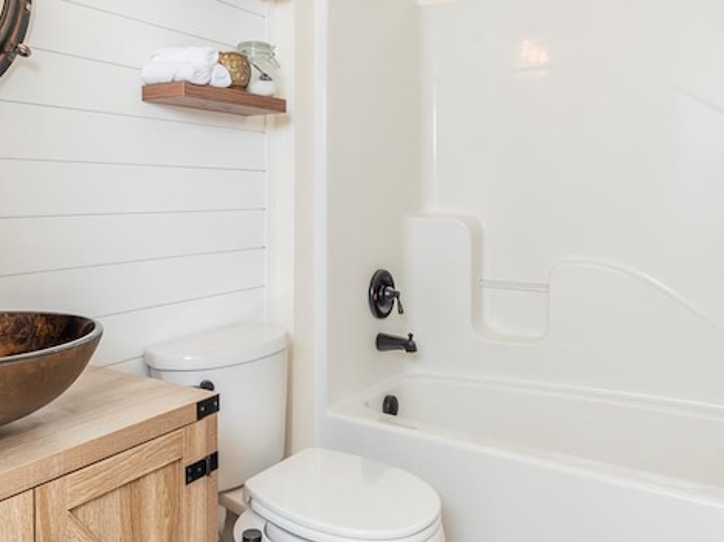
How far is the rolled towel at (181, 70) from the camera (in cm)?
167.1
